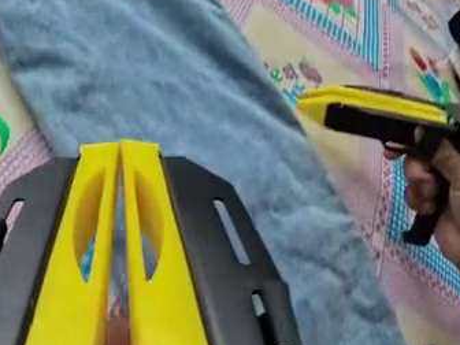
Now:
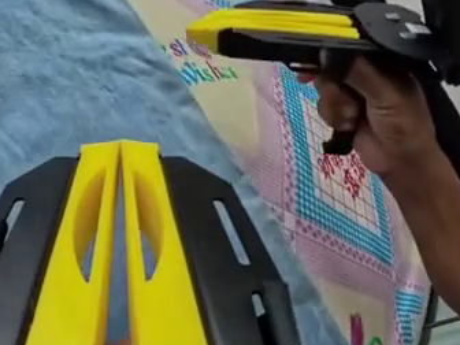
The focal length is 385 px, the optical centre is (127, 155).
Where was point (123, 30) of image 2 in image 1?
[241, 54]
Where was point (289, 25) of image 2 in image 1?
moved
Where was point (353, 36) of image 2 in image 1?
moved
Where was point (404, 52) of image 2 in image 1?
moved
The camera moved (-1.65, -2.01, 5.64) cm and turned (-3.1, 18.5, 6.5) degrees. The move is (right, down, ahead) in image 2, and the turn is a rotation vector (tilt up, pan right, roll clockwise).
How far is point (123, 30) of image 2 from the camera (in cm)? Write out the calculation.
Same point in image 1: (241, 54)
Lens distortion: too large to triangulate
Depth ~ 29.5 cm
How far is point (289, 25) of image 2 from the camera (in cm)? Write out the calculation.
Same point in image 1: it moved, so can't triangulate
Depth ~ 21.4 cm
